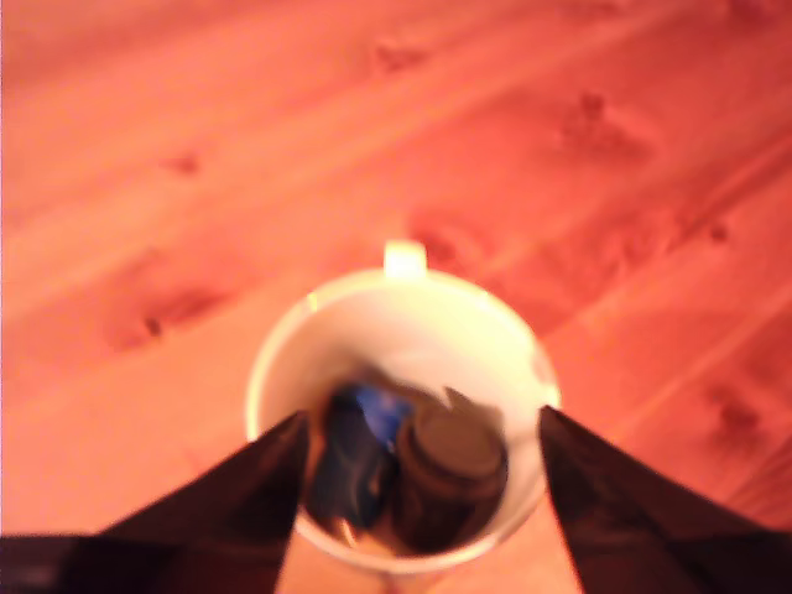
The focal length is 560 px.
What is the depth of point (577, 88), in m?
0.35
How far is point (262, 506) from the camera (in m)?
0.10
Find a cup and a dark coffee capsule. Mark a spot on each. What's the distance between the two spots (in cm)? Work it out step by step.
Cup: at (430, 328), depth: about 18.1 cm
Dark coffee capsule: at (452, 454), depth: about 16.8 cm
Gap in the image plane: about 3.8 cm
Depth gap = 18.1 - 16.8 = 1.3 cm
Total distance = sqrt(gap in the image plane^2 + depth gap^2) = sqrt(3.8^2 + 1.3^2) = 4.0 cm
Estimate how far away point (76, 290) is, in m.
0.25
